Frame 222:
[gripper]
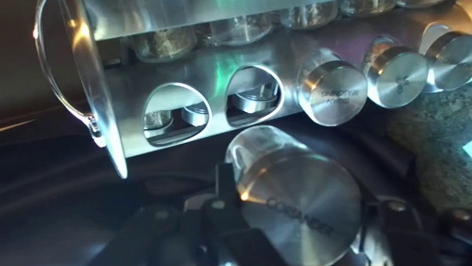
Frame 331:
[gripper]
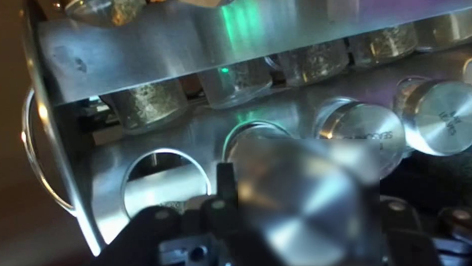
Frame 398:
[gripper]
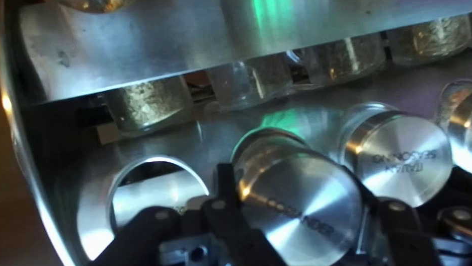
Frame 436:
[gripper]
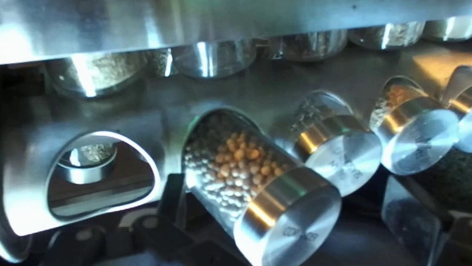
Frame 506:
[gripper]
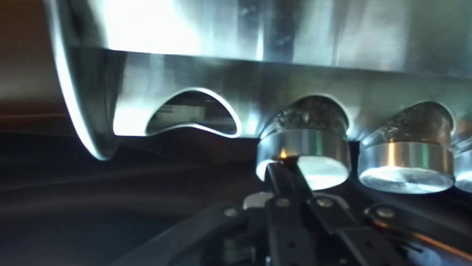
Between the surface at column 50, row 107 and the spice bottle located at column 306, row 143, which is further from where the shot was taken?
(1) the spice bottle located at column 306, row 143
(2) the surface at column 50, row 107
(2) the surface at column 50, row 107

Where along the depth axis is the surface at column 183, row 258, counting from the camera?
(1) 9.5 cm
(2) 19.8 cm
(1) 9.5 cm

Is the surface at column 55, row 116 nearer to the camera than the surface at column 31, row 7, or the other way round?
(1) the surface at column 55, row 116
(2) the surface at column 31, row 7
(2) the surface at column 31, row 7

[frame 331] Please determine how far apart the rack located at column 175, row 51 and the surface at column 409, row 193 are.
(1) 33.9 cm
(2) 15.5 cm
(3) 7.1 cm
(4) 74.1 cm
(1) 33.9 cm

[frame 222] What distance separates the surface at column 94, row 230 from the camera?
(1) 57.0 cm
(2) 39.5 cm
(2) 39.5 cm

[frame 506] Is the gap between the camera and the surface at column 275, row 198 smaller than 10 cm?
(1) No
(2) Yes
(1) No

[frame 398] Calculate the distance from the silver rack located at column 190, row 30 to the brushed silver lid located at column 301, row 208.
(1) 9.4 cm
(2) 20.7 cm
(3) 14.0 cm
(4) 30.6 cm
(1) 9.4 cm

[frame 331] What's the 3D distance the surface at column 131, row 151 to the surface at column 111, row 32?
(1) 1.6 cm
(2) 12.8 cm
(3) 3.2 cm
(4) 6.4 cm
(4) 6.4 cm

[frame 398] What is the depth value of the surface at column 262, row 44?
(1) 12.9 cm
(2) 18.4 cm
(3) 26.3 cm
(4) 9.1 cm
(2) 18.4 cm

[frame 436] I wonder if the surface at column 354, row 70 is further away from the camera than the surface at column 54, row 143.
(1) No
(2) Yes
(2) Yes

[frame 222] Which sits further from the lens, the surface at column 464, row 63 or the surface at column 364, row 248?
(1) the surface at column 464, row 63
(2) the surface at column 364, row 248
(1) the surface at column 464, row 63

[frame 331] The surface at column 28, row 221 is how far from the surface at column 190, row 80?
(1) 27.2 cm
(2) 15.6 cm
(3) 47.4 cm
(3) 47.4 cm

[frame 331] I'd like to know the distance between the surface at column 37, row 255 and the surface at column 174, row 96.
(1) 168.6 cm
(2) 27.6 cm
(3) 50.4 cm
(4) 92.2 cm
(3) 50.4 cm

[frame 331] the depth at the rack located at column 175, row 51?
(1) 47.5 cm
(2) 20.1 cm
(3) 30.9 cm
(2) 20.1 cm

